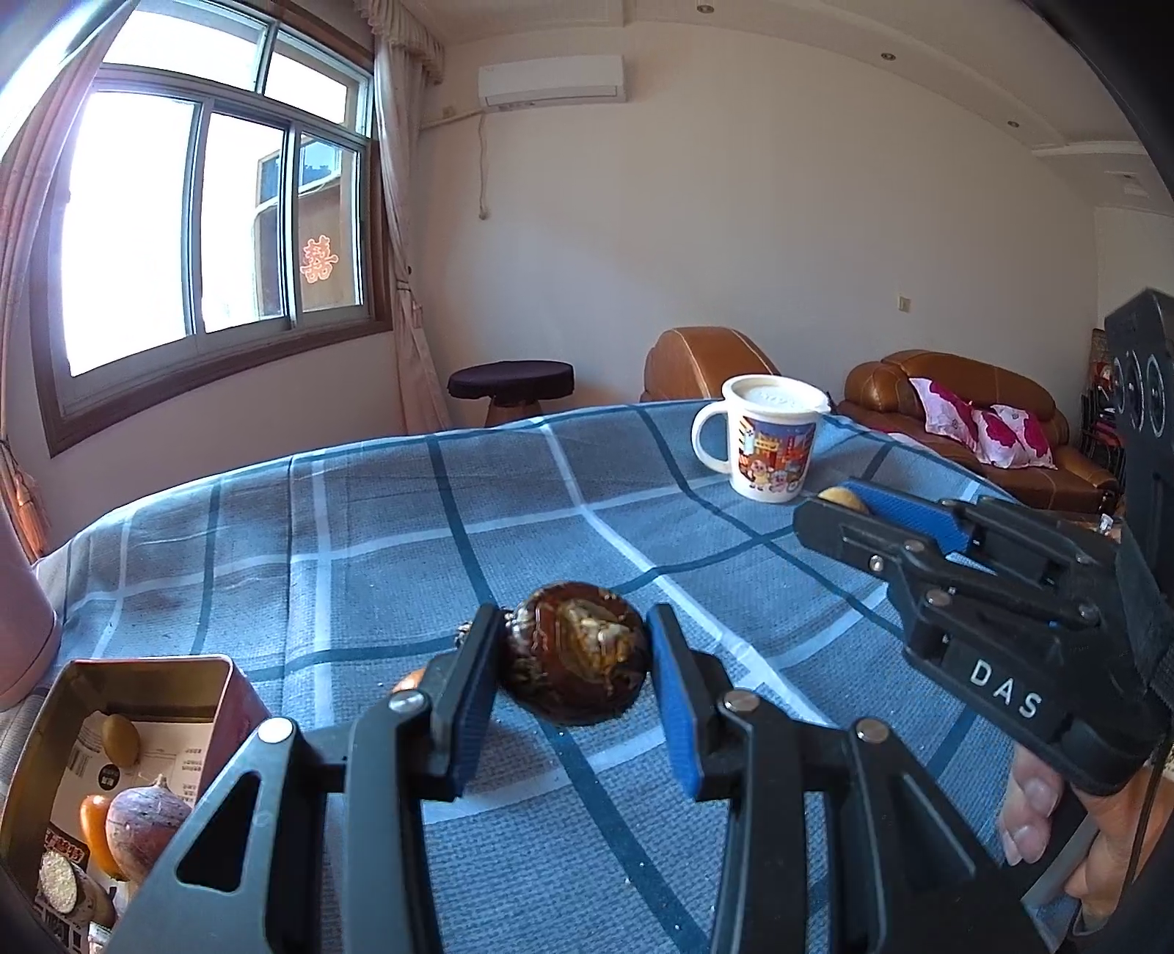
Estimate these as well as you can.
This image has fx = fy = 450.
the dark brown wrinkled fruit at (577, 654) z distance from camera: 101 millimeters
width of the dark brown wrinkled fruit at (577, 654): 35 millimeters
dist the dark stool at (515, 385) to the dark brown wrinkled fruit at (577, 654): 1962 millimeters
